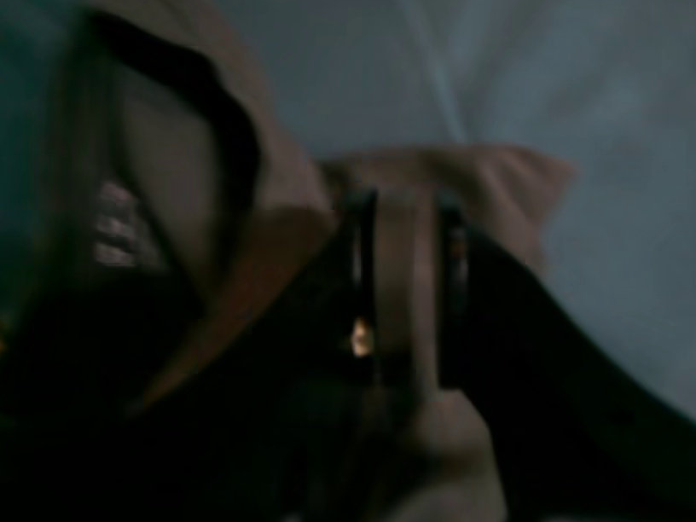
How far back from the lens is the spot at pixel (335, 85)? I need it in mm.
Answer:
239
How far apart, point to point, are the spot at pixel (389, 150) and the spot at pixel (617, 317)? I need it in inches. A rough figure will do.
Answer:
5
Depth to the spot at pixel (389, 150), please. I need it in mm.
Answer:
223
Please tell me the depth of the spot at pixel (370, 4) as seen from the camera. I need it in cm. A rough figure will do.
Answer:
24
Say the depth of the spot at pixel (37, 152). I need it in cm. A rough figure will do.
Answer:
33
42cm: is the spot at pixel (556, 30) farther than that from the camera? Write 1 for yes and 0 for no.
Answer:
0
